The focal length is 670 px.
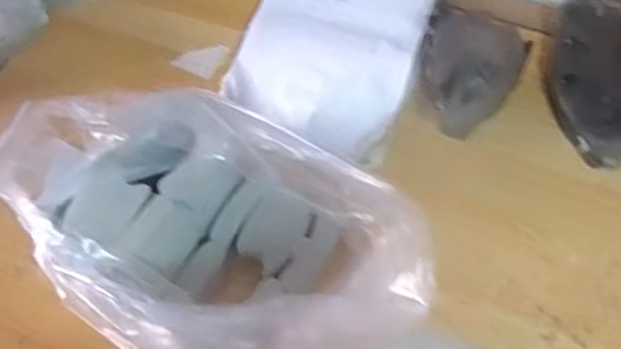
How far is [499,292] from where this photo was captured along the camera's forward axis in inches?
24.47

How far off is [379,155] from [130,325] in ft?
1.01

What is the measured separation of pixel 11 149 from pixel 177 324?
197 millimetres

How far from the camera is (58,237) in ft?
1.66

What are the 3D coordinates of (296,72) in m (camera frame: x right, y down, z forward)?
(-0.015, -0.114, 0.746)

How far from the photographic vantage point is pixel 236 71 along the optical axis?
0.75 meters

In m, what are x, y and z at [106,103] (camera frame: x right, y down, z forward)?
(-0.175, -0.061, 0.576)

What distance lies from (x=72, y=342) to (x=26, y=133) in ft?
0.68

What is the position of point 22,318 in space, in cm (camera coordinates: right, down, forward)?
(-27.4, 13.6, 63.7)

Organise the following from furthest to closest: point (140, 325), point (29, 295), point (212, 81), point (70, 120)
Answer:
1. point (212, 81)
2. point (29, 295)
3. point (70, 120)
4. point (140, 325)

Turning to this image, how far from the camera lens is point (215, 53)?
785 millimetres

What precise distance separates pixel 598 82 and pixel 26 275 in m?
0.62

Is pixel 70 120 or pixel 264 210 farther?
pixel 264 210

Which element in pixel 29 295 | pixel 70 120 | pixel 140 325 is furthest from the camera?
pixel 29 295

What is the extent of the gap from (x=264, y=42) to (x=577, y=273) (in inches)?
16.34

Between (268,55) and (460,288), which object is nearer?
(460,288)

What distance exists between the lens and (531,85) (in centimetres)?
72.8

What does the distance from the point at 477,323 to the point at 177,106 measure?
331 mm

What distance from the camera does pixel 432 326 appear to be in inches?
23.58

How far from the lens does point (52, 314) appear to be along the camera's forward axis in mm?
639

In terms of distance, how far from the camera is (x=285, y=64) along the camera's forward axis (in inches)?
29.61

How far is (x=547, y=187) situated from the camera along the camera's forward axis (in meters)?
0.68

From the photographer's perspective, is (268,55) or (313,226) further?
(268,55)
